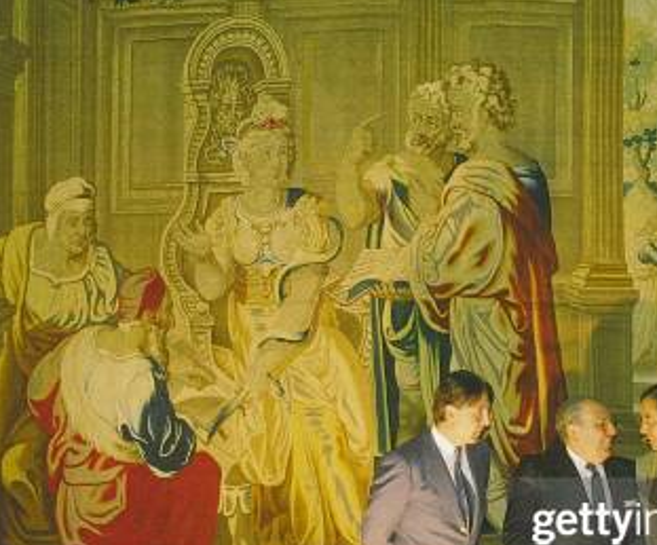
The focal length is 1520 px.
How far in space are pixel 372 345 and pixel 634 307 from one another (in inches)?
49.2

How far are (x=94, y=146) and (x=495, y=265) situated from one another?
2.01 m

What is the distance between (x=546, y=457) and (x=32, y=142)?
2.90 metres

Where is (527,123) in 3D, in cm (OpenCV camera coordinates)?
(94, -70, 721)

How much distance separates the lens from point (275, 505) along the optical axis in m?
7.22

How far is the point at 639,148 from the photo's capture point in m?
7.12

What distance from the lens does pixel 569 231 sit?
7151 millimetres

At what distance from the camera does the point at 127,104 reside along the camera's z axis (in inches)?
292

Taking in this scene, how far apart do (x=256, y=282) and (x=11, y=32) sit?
66.4 inches

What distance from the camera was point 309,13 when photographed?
733cm

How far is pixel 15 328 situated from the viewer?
7.39 meters

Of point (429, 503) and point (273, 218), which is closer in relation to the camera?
point (429, 503)

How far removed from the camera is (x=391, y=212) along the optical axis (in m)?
7.26

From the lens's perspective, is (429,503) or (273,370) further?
(273,370)

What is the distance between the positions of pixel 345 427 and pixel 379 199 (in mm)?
1102

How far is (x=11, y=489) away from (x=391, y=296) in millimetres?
2057

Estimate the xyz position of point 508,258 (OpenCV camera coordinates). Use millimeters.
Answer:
(850, -65, 7167)

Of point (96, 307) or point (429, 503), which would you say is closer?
point (429, 503)

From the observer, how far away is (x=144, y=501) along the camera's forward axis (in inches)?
286

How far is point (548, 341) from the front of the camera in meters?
7.12

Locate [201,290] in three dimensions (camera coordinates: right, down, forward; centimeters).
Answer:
(-61, 9, 731)
